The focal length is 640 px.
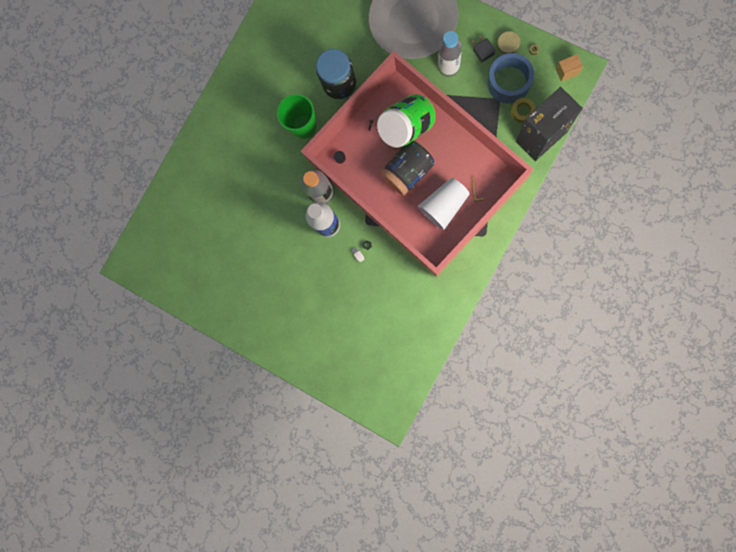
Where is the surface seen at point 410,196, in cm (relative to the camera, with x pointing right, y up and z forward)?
(9.6, 17.9, 142.8)

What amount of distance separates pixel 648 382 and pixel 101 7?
242.0 centimetres

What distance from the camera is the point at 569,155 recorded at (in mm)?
2210

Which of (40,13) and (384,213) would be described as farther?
(40,13)

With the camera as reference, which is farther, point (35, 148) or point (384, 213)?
point (35, 148)

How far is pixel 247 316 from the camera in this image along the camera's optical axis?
1442 millimetres

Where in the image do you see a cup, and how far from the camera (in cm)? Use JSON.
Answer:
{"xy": [297, 116], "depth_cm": 146.6}

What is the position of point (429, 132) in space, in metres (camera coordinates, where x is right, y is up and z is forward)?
(0.138, 0.326, 1.438)

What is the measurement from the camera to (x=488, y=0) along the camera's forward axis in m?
2.293

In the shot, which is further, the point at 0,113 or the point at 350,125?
the point at 0,113

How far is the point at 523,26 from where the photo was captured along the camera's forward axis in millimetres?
1443

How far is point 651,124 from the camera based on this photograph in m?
2.191

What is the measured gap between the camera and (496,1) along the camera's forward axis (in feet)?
7.513

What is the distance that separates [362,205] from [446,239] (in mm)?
204

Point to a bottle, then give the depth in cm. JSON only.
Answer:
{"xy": [449, 54], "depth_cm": 134.3}

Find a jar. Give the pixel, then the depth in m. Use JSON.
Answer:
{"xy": [336, 74], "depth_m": 1.367}

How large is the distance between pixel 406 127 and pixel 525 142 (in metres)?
0.268

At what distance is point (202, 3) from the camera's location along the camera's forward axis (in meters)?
2.405

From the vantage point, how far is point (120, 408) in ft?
7.492

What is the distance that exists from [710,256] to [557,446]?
2.689 ft
